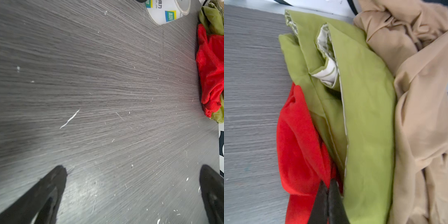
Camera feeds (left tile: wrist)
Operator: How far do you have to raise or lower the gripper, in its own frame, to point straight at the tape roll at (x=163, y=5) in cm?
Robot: Up by 11.1 centimeters.
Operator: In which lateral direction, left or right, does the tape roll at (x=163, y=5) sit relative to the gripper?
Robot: Right.
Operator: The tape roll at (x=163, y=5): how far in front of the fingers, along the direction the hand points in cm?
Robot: About 19.6 centimeters.
